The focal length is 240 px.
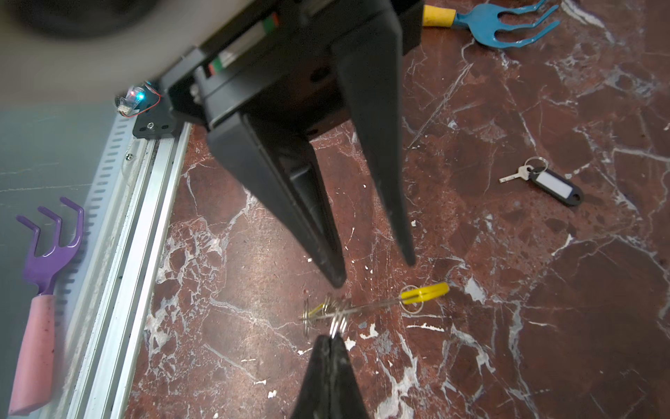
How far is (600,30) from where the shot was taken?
30.1 centimetres

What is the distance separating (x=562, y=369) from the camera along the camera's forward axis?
198 millimetres

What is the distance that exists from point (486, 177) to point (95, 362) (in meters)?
0.454

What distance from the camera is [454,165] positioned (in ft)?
0.873

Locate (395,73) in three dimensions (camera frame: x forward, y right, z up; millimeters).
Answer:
(72, 18, 38)

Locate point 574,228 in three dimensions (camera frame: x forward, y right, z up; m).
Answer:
(0.232, 0.226, -0.016)

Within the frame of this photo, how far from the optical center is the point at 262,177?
0.088 meters

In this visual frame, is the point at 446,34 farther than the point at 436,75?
Yes

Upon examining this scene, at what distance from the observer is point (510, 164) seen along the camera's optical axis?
0.259 meters

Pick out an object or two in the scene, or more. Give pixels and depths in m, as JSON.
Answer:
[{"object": "black-fob key", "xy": [555, 185], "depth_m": 0.243}]

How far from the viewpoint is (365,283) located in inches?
9.29

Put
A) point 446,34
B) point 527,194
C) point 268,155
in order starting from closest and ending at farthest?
point 268,155, point 527,194, point 446,34

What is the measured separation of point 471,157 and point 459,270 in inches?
4.67

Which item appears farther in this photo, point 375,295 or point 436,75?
point 436,75

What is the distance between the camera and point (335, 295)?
235mm

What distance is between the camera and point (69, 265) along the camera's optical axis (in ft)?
0.907

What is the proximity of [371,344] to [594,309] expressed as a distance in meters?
0.191

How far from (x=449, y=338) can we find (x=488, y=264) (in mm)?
75
